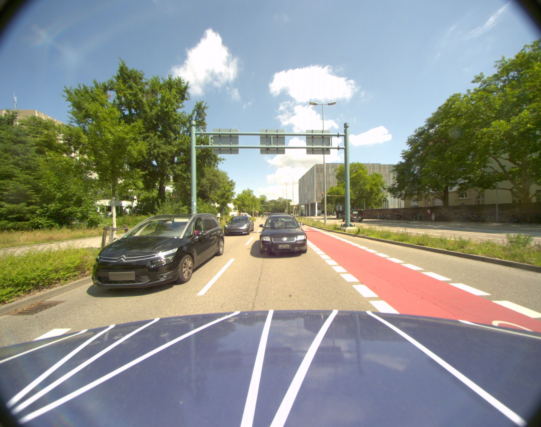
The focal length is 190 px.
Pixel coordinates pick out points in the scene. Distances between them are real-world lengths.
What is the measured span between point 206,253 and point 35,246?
9629 millimetres

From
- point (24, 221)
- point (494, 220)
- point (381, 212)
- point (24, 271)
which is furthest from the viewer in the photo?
point (381, 212)

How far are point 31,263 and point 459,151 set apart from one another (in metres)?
34.3

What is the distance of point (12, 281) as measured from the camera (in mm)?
3537

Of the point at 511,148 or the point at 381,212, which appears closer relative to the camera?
the point at 511,148

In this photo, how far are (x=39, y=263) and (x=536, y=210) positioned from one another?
35.9 metres

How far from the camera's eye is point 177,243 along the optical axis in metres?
4.44

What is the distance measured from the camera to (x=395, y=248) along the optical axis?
7859mm

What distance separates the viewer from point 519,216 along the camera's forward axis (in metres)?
20.5

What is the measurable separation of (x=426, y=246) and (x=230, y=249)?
8026mm

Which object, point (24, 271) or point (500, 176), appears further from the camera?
point (500, 176)

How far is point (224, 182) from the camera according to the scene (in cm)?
4231

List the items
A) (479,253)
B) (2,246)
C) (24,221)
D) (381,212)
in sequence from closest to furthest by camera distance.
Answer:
(479,253) → (2,246) → (24,221) → (381,212)

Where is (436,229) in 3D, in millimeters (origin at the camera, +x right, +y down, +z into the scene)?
(16427, 1396, 18935)

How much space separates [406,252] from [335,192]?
4566 cm

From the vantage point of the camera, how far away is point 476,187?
24.0m

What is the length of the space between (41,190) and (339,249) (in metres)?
18.0

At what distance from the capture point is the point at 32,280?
12.4ft

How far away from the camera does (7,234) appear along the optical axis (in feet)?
36.1

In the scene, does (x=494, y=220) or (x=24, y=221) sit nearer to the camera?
(x=24, y=221)

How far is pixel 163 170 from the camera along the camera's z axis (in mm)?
21336

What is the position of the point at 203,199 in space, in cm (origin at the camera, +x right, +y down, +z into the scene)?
(-1338, -319, 3715)

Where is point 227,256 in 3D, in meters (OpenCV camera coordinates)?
(-1.77, 1.63, 7.56)
